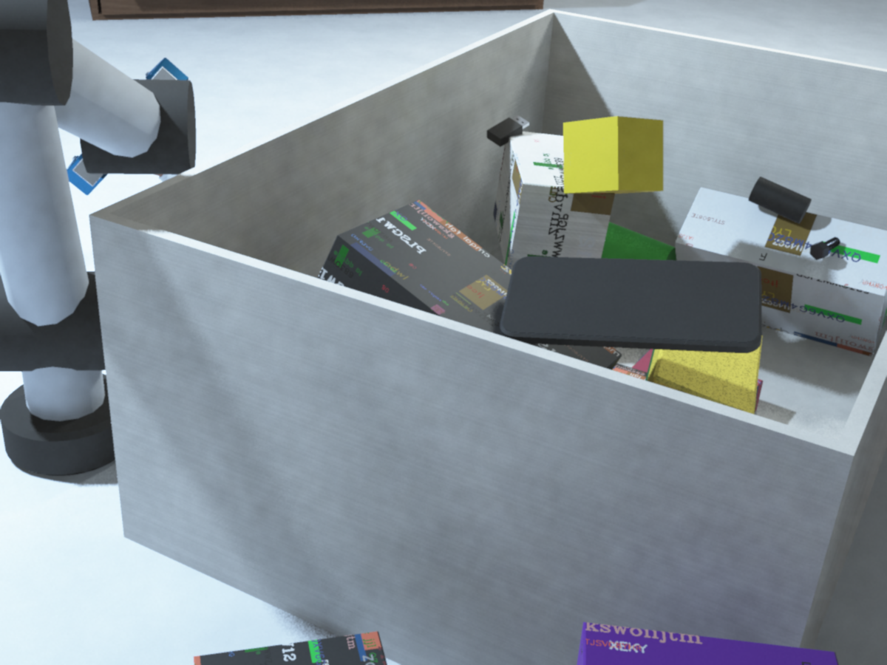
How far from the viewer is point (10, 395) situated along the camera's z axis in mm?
775

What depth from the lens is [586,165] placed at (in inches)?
32.20

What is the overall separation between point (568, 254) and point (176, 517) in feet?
1.20

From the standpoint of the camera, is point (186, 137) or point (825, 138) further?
point (825, 138)

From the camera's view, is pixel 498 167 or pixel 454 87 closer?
pixel 454 87

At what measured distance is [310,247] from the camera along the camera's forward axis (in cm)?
79.0

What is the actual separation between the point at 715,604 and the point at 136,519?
36.5 centimetres

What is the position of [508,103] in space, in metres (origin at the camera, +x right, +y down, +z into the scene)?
(0.059, -0.209, 1.021)

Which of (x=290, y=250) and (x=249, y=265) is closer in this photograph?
(x=249, y=265)

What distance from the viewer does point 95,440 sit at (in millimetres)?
750

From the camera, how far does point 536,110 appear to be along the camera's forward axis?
108.4 cm

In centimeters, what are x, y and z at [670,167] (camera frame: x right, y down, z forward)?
(21.4, -15.6, 106.2)

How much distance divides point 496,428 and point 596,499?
5.6 centimetres

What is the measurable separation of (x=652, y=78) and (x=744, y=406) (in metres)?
0.44

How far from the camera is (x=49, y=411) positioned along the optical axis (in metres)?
0.75

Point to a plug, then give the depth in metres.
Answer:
(506,130), 0.929 metres

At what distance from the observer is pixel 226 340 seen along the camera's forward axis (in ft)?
1.92

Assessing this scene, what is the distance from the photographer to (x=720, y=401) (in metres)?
0.70
